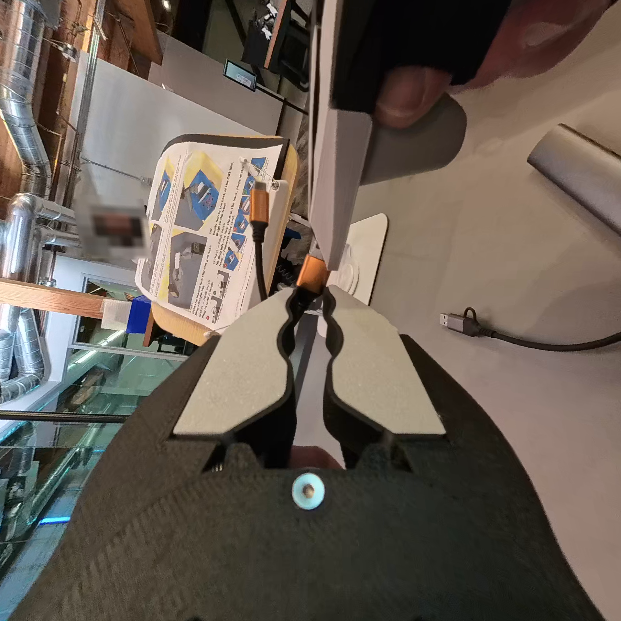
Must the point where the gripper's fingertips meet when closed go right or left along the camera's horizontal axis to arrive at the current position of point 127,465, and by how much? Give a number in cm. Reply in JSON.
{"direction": "left", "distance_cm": 4.0}

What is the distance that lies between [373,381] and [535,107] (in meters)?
0.312

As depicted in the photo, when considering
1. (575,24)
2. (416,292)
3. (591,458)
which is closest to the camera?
(575,24)

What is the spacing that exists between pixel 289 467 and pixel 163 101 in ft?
17.597

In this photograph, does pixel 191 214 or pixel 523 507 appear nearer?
pixel 523 507

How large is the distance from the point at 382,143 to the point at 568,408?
0.206 metres

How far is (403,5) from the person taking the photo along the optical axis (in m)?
0.072

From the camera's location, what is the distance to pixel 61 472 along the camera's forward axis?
4715 mm

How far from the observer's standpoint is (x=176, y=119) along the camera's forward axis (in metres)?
3.938

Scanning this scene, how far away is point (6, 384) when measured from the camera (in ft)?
8.511

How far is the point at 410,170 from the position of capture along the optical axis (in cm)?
10.6

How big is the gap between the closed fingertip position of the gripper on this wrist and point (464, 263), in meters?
0.203

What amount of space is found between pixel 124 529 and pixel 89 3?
220.08 inches

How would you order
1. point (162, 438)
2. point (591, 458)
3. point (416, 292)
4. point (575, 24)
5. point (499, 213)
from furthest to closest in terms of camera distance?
point (416, 292), point (499, 213), point (591, 458), point (575, 24), point (162, 438)

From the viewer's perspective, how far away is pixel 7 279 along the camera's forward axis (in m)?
2.232

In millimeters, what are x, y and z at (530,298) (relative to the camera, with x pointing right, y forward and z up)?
(174, 205, 9)

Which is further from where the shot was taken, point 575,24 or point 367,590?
point 575,24

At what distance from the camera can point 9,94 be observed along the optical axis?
2185mm

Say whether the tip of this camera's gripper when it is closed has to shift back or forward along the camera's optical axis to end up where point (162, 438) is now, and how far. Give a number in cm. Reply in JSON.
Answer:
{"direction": "back", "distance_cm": 8.1}

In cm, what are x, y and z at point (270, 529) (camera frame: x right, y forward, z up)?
(-0.7, 4.4, -3.7)

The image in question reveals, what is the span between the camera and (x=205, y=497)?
48 mm

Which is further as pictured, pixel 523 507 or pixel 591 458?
pixel 591 458

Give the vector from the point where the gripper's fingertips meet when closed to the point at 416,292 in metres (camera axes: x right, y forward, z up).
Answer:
(0.130, 0.176, 0.012)

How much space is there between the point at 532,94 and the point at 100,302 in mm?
2983

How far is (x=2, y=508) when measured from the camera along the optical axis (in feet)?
11.095

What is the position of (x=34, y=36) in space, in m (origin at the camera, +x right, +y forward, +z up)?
(-2.351, 2.219, 2.338)

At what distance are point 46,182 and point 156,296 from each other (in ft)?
11.972
